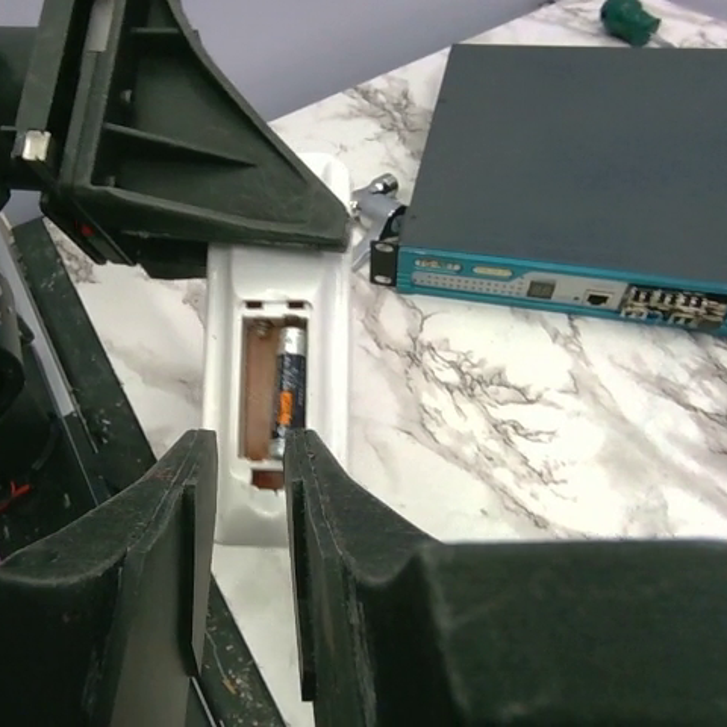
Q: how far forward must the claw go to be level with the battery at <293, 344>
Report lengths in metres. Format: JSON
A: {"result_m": 0.046}
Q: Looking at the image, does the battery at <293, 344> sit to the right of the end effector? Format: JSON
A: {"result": true}
